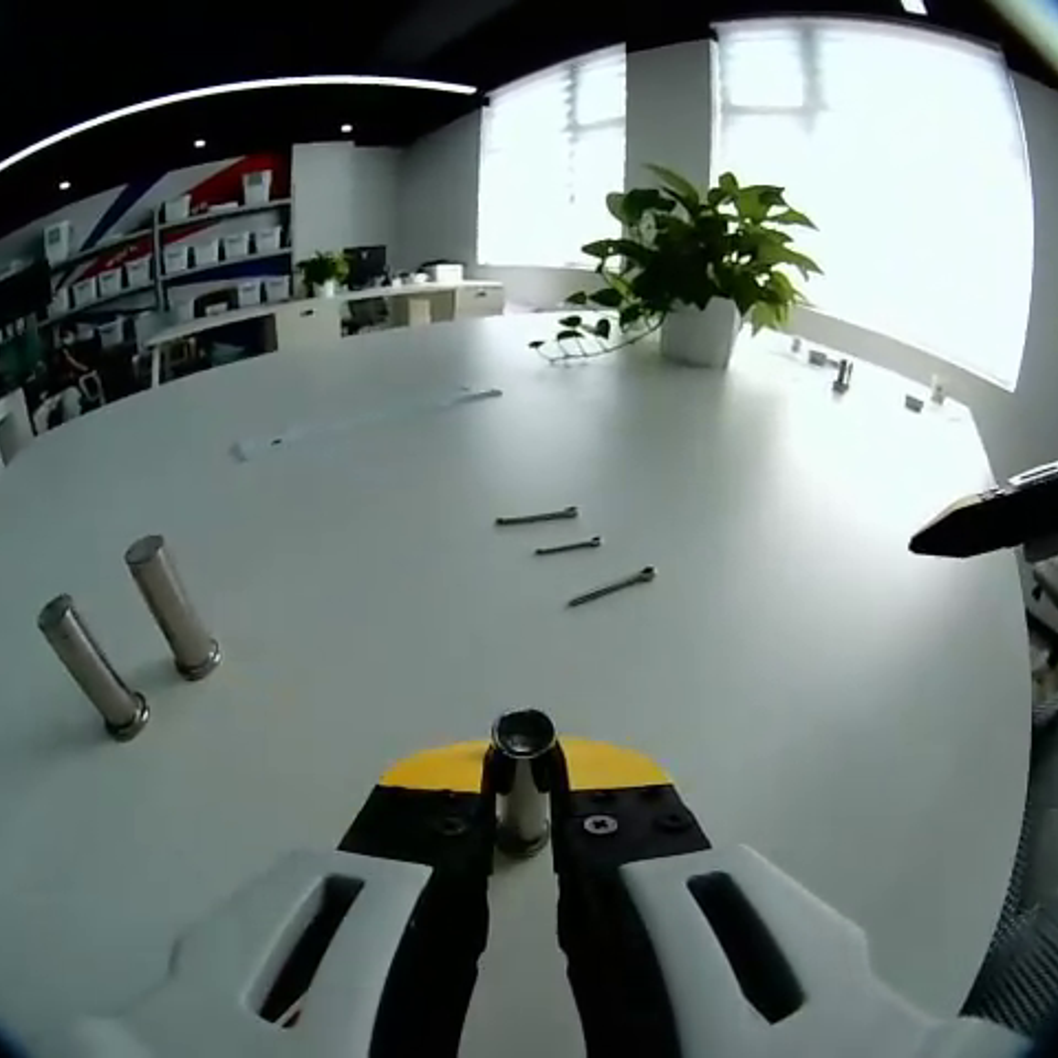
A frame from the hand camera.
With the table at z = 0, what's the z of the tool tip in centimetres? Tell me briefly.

The tips are 3.6 cm up.

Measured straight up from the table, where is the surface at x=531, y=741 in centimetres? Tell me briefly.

Its height is 5.8 cm.

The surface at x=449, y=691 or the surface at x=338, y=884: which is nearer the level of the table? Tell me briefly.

It's the surface at x=449, y=691.

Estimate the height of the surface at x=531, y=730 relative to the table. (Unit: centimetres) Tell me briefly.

It's 5.9 cm up.

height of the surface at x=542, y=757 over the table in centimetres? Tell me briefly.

Its height is 5.7 cm.

